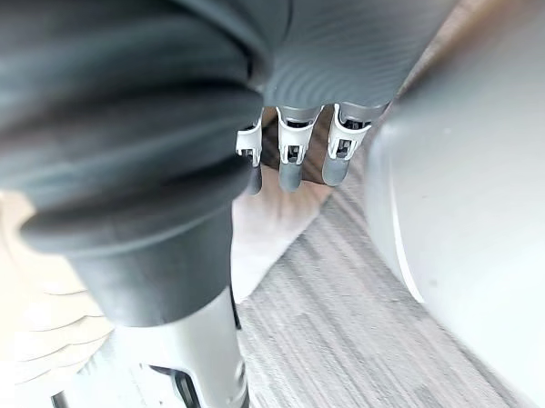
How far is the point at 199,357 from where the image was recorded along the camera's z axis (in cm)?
6.5

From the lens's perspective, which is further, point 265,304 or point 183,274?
point 265,304

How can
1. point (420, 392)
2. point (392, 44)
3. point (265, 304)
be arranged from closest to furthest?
point (392, 44)
point (420, 392)
point (265, 304)

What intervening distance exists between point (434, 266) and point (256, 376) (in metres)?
0.78

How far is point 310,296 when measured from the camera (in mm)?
645

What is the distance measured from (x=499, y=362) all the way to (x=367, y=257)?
51.0cm

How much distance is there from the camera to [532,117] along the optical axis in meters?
0.07

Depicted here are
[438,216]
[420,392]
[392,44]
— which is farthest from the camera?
[420,392]

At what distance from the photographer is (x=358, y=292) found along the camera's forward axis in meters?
0.58

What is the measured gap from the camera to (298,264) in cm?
66.2

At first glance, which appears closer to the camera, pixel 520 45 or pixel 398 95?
pixel 520 45

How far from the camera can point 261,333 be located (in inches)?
28.34

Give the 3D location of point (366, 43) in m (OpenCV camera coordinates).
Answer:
(0.019, -0.033, 0.057)

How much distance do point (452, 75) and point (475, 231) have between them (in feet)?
0.15

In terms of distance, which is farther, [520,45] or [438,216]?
[438,216]

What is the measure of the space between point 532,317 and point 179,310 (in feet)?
0.30

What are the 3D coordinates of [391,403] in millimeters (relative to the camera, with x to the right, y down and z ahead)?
(242, 405, 550)

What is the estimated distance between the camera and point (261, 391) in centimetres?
72.0

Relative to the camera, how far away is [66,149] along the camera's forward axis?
1.68 inches

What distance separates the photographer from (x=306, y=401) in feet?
2.14

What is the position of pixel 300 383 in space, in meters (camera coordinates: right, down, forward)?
(0.069, 0.439, 0.659)

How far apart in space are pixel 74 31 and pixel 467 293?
116mm

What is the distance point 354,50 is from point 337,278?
1.970 ft
